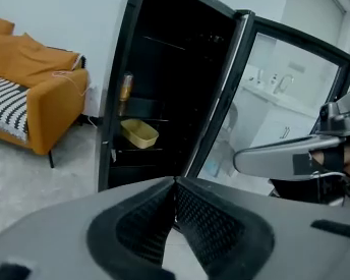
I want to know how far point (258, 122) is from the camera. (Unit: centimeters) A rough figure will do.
49 centimeters

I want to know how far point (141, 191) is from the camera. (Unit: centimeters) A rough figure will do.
9 centimeters

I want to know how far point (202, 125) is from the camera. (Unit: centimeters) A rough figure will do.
55 centimeters

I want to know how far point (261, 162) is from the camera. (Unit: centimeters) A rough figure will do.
14 centimeters

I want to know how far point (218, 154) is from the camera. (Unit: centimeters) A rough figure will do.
60 centimeters

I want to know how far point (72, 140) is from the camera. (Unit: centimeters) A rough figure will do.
110 centimeters

